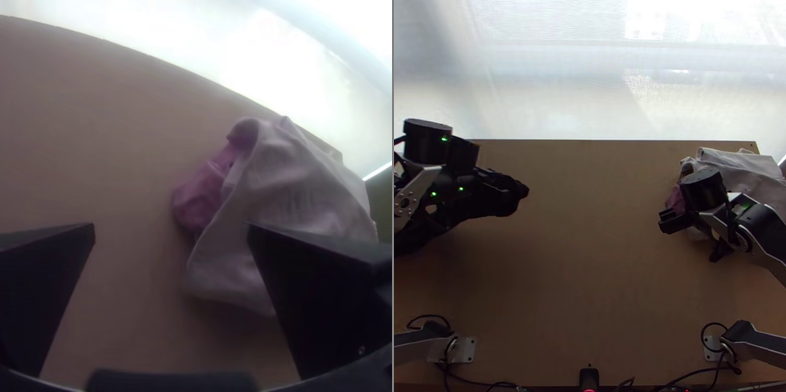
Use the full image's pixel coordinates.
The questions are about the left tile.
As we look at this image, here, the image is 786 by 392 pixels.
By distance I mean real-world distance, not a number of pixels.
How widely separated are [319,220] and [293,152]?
0.298 feet

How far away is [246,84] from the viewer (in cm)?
60.7

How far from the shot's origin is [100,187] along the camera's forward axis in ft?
1.064

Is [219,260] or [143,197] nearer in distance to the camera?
[219,260]

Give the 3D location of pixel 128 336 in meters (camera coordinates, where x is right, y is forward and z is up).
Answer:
(-0.080, 0.272, -0.181)

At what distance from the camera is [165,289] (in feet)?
1.014

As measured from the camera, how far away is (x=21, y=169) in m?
0.289

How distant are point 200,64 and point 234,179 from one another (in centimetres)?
46.0

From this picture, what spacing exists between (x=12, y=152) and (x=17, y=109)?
0.083 metres

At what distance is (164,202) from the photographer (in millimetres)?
349

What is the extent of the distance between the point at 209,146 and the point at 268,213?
186 millimetres

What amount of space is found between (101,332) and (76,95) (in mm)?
363

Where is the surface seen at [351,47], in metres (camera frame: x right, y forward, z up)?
(0.375, 0.418, 0.325)

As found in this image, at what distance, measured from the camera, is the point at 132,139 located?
365 millimetres

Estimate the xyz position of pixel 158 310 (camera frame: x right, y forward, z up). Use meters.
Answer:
(-0.045, 0.297, -0.149)

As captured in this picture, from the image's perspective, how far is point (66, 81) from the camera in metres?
0.358

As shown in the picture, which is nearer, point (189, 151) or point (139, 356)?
point (139, 356)

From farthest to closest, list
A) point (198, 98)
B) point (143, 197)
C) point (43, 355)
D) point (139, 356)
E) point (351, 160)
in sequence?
point (351, 160), point (198, 98), point (143, 197), point (139, 356), point (43, 355)

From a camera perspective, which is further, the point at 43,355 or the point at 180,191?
the point at 180,191

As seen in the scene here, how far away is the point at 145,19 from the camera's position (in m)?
0.493

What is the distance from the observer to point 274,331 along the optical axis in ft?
1.100

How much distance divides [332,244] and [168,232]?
285mm

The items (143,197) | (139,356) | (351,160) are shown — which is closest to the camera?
(139,356)
